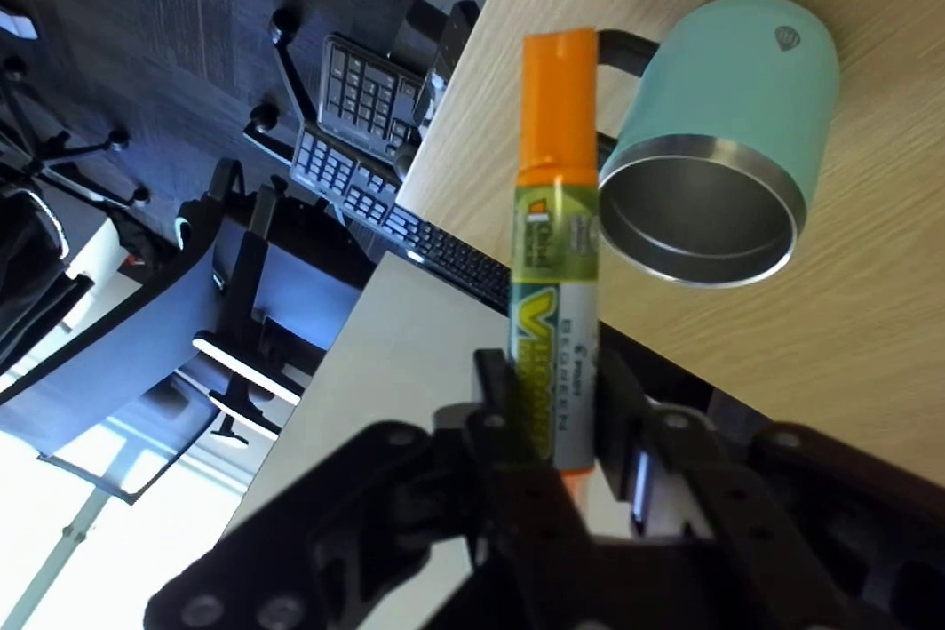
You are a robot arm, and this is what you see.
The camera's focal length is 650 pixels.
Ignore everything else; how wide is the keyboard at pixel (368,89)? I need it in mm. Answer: 112 mm
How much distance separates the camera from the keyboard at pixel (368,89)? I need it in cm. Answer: 69.3 cm
